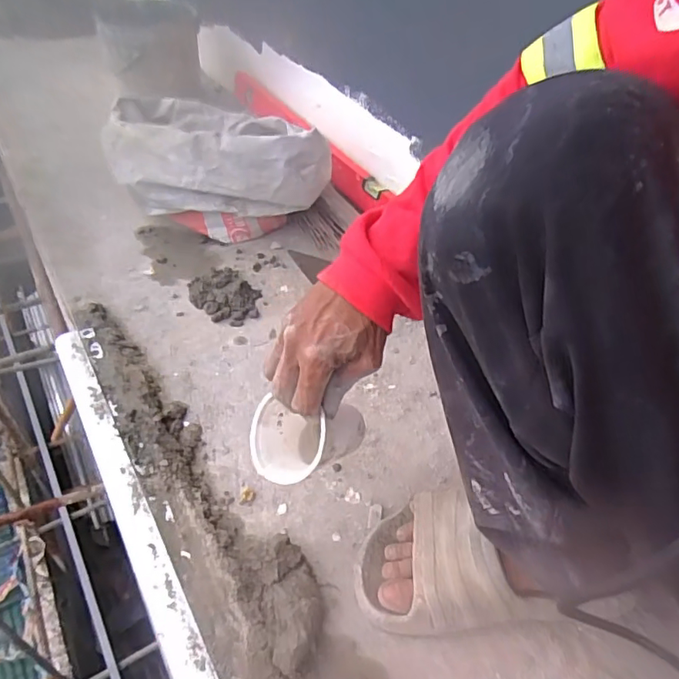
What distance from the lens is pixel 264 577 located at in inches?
18.55

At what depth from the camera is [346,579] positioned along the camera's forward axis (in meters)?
0.490

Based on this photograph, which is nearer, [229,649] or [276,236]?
[229,649]

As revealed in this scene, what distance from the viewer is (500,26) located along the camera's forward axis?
52.4 cm

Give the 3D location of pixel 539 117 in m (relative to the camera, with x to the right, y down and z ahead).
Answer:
(0.080, -0.089, 0.216)

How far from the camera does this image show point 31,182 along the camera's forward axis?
940 mm

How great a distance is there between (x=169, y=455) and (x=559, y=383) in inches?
16.82

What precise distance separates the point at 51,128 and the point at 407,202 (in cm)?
92.7

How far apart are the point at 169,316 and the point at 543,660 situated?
565mm

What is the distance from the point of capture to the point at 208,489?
545 millimetres

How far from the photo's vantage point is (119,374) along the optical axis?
62.3 cm

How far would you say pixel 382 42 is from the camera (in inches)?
22.70

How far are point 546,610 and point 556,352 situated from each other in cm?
31.8

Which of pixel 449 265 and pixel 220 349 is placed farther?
pixel 220 349

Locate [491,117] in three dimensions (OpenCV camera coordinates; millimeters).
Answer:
(68, -100, 242)

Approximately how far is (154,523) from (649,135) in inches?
19.09

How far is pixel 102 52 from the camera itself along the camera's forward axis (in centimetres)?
100.1

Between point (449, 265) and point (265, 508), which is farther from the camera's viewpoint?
point (265, 508)

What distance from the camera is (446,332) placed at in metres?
0.301

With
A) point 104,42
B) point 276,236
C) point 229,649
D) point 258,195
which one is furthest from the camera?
point 104,42

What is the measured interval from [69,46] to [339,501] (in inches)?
38.43

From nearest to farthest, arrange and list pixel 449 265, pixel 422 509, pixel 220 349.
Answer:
pixel 449 265 → pixel 422 509 → pixel 220 349

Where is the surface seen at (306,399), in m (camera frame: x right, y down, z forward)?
(-0.025, 0.044, 0.401)
